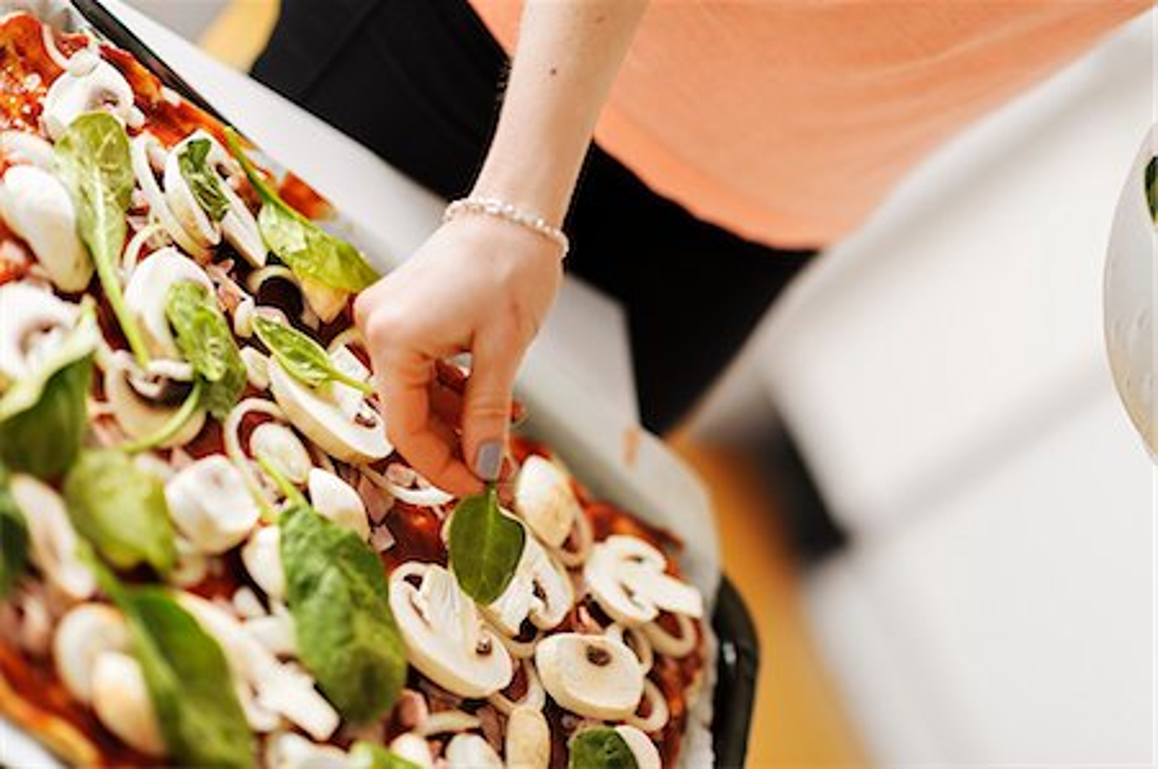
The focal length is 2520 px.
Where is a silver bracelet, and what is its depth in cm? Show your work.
Position in the image: (508, 217)
Opposite edges: (454, 201), (569, 243)
Size in the image = √((569 − 454)² + (243 − 201)²) = 122 px
Actual size ≈ 5.8 cm
Depth = focal length × actual size ÷ size in the image = 2520 × 5.8 ÷ 122 = 119.8 cm
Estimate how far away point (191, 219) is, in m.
1.331
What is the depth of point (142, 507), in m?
1.140
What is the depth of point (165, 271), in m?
1.284
